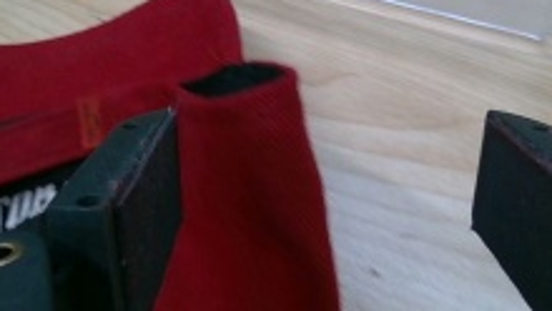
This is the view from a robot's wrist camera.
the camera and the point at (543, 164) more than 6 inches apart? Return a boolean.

False

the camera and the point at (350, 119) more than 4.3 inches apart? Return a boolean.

True

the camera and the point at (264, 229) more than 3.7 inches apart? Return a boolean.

True

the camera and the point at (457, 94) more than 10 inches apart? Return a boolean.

False

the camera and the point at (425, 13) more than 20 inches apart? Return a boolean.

False

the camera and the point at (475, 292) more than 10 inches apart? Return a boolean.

False

